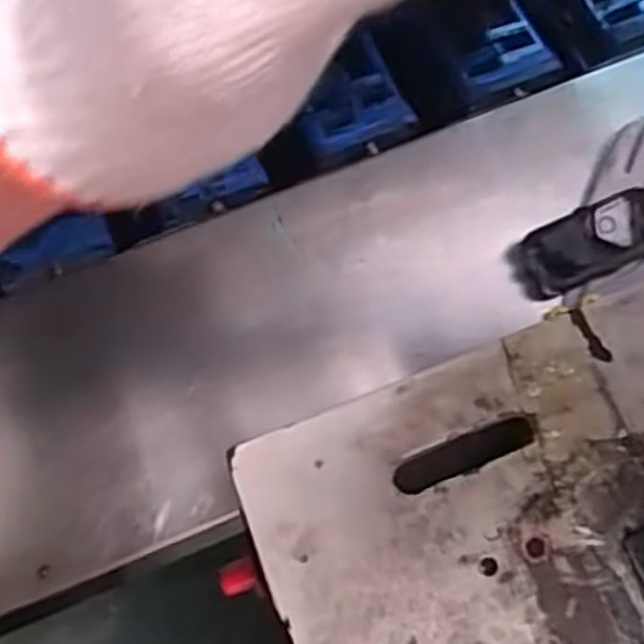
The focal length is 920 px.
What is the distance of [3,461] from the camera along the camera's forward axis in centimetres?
67.0

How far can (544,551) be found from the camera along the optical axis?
1.515 ft

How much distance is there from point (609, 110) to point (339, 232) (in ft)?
0.788

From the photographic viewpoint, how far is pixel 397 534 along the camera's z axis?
47.3 cm

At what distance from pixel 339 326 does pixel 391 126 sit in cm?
19.7

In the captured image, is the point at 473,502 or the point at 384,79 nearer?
the point at 473,502

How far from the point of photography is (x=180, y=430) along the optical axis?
2.194 feet

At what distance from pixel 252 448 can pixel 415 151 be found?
34.0cm

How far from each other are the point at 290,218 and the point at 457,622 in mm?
363

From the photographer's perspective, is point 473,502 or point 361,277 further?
point 361,277

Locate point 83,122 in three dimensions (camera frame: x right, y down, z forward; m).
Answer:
(-0.041, -0.035, 0.161)

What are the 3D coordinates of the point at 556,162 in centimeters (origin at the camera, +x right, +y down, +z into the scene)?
(18.7, -12.8, 71.4)

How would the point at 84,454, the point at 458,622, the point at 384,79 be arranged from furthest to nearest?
the point at 384,79
the point at 84,454
the point at 458,622

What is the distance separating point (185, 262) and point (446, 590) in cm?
35.4

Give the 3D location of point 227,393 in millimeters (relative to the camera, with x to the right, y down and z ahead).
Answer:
(-68, 51, 675)

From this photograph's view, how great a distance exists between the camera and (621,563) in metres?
0.455

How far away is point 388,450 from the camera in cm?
49.0

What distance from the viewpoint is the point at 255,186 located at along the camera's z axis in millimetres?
756

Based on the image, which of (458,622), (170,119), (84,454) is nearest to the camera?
(170,119)

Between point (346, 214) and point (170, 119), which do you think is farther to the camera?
point (346, 214)

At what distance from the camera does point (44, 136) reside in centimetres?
17.3

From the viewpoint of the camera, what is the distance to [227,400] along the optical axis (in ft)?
2.206

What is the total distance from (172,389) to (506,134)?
0.332m
